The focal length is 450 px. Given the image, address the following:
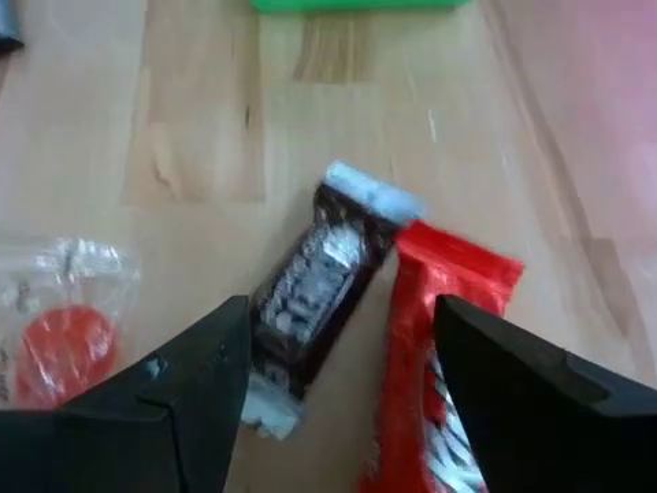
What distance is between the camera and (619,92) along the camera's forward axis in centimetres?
17.4

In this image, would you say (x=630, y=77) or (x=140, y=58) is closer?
(x=140, y=58)

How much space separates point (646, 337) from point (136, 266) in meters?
0.15

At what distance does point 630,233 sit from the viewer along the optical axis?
14.7cm

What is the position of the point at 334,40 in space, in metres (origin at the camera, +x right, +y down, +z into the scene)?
(0.002, -0.079, 0.169)

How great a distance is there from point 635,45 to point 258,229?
0.18 metres

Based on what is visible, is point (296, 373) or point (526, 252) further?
point (526, 252)

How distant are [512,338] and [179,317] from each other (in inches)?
3.24

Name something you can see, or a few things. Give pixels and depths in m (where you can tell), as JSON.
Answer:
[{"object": "clear-wrapped red sweet", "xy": [62, 336]}, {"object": "red-wrapped bar", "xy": [437, 359], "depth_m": 0.105}, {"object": "dark mini bar", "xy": [314, 291], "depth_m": 0.118}]

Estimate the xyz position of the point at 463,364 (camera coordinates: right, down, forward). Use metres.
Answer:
(0.028, 0.024, 0.093)

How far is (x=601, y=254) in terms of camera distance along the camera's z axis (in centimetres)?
14.3

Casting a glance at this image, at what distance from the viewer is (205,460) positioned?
70mm

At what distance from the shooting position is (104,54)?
0.505ft

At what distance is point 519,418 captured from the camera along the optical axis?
7.4 cm

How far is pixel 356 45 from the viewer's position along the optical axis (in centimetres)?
16.8

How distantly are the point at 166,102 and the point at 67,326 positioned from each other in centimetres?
8.0

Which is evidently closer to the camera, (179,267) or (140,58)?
(179,267)

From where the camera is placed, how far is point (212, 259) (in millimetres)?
127
